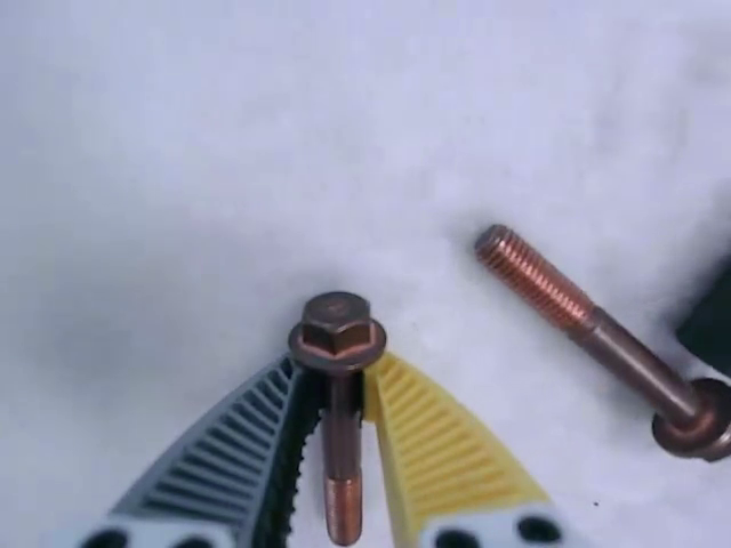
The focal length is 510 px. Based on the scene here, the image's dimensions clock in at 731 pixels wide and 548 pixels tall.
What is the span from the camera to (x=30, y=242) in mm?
120

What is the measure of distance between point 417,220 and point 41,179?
3.31 inches

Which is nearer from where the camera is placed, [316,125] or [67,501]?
[316,125]

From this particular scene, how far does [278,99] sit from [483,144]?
0.044 m

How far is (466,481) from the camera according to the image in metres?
0.086

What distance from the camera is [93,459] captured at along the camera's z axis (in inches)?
5.56

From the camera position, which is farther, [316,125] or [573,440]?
[573,440]

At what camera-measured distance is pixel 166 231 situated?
0.118 m

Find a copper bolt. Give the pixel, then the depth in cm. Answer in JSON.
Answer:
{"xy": [334, 341], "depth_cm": 10.4}

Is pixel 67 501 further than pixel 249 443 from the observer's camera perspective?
Yes

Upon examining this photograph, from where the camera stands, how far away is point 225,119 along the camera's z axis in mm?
109

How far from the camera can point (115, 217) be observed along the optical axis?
0.117 m

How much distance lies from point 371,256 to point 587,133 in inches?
2.05

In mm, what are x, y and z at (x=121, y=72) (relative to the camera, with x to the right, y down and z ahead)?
(-50, -42, 106)

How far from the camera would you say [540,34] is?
0.100 metres

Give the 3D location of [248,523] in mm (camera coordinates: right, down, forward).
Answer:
(-18, 37, 77)

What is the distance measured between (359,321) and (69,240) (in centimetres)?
7.1

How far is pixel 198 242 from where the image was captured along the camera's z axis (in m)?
0.119
